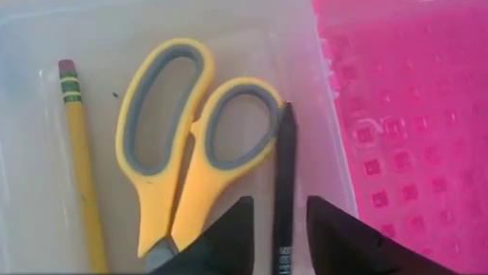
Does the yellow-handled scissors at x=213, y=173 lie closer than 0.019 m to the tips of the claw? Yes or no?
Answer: no
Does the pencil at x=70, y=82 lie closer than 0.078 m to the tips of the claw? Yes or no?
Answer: no
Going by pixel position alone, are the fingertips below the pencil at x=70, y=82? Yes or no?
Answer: yes
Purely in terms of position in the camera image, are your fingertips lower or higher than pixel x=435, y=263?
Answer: higher
